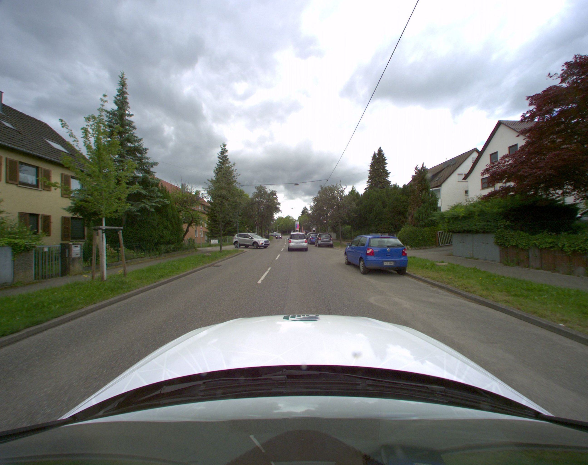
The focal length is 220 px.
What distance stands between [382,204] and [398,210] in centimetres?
162

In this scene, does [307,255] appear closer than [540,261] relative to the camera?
No

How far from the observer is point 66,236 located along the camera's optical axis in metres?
14.6

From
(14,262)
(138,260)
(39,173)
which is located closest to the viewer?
(14,262)

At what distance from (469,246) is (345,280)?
8025 mm

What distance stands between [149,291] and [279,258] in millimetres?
7800

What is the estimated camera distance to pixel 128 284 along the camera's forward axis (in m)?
6.50

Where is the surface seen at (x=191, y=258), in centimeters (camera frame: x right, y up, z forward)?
(-584, -149, 1209)

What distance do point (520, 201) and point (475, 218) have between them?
1687mm

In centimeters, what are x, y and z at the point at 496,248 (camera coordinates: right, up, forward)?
(846, -72, 939)

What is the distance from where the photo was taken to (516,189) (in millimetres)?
7936

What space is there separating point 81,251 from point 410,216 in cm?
2014

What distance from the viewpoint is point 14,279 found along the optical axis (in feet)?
22.4

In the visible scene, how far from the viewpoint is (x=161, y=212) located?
14.6 m

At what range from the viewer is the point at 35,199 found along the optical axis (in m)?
13.0

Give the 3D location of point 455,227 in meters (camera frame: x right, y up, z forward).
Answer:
(8.01, 0.19, 11.20)

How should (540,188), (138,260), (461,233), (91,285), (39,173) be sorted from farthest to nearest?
(39,173) > (138,260) > (461,233) > (540,188) > (91,285)

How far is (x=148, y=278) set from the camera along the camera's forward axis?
24.0 feet

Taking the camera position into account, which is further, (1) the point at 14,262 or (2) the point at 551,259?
(2) the point at 551,259

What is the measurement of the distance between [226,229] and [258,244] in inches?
606

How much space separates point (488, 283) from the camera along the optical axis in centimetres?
583

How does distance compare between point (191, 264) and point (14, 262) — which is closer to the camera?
point (14, 262)

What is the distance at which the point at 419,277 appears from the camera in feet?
23.8
